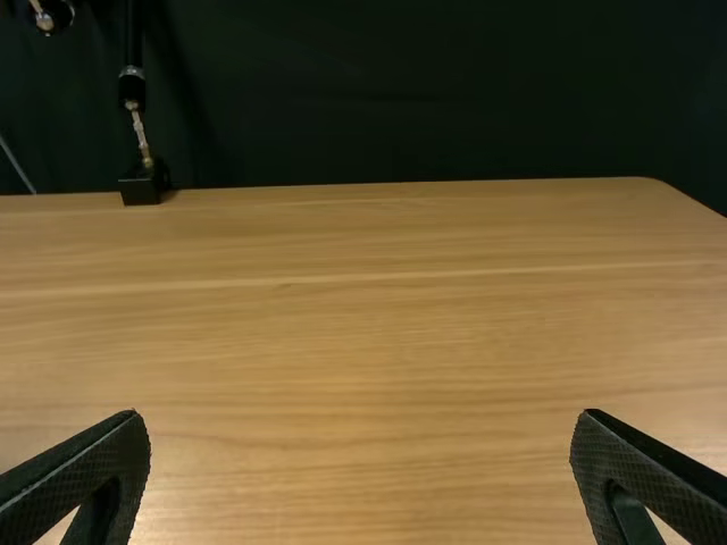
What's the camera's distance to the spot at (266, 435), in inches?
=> 10.6 inches.
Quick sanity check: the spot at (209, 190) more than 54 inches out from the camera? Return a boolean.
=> False
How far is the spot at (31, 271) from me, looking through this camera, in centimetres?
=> 43.1 centimetres.
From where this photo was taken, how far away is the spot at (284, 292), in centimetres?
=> 39.5 centimetres.
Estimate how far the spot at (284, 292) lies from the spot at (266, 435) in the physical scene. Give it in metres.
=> 0.150 metres.
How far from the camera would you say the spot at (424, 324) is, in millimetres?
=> 357 millimetres.
